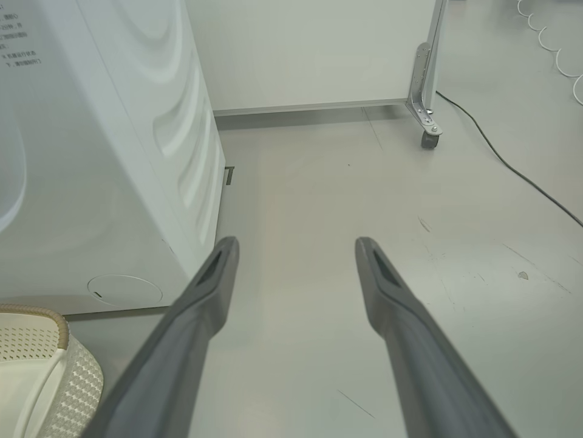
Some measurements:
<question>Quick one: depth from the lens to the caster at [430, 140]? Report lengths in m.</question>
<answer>0.850</answer>
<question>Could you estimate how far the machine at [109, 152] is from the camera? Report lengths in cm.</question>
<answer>29.4</answer>
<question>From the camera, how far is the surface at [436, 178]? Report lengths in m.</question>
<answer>0.791</answer>
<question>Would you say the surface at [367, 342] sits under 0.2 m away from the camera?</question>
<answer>no</answer>
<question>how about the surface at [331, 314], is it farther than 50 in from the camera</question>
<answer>no</answer>
